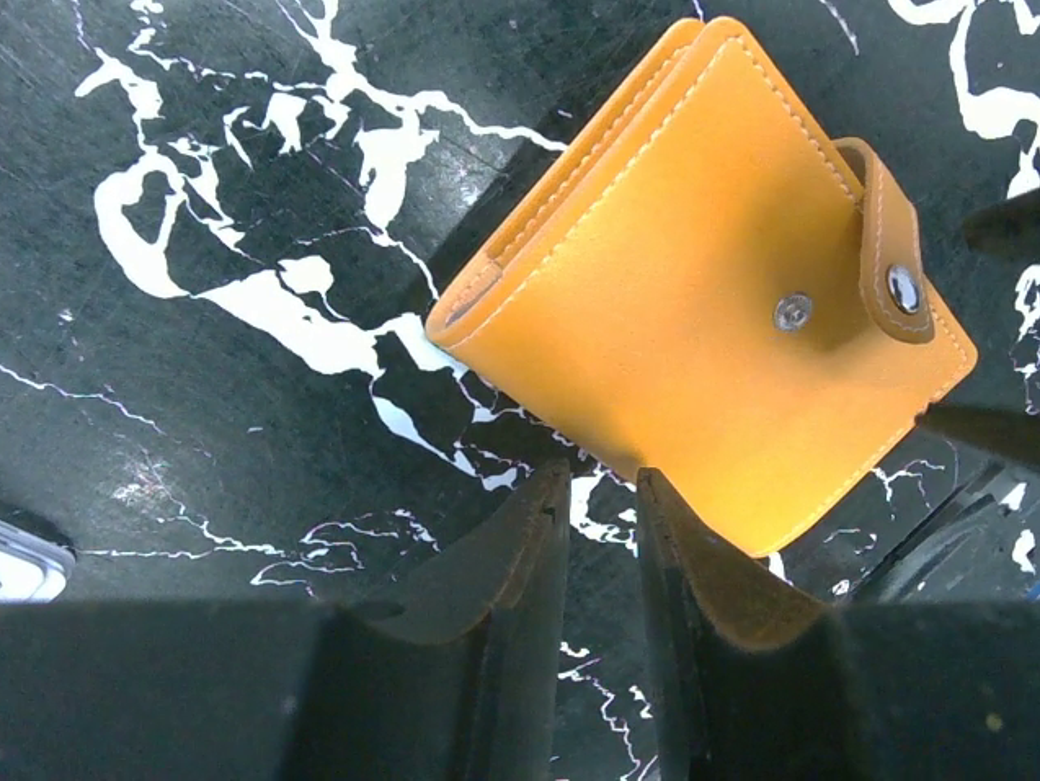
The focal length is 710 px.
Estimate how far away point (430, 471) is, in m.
0.148
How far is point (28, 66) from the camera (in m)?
0.096
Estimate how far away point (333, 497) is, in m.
0.142
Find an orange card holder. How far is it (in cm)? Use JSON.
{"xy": [696, 306], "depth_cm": 13.3}
